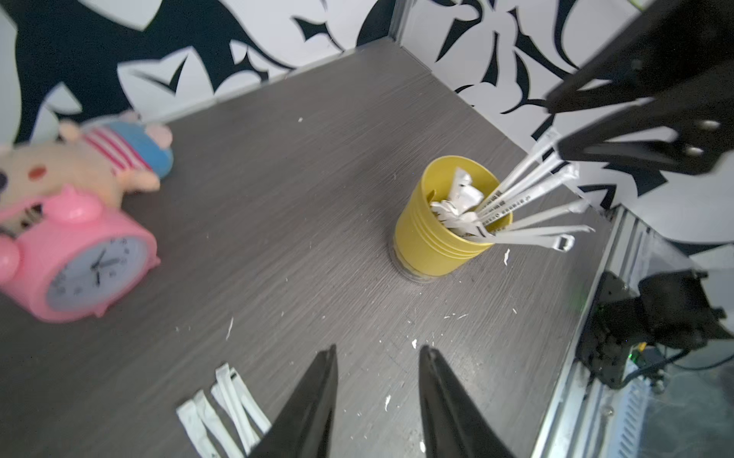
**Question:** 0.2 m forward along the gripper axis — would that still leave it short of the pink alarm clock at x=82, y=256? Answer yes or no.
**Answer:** No.

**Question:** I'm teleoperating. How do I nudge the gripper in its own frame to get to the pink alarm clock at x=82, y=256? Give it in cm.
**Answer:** 27.5 cm to the left, then 5.0 cm down, then 13.9 cm forward.

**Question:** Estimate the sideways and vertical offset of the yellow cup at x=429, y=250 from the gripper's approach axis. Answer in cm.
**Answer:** 6.8 cm to the right, then 8.5 cm down.

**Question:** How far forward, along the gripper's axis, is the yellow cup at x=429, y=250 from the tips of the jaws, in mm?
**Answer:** 201 mm.

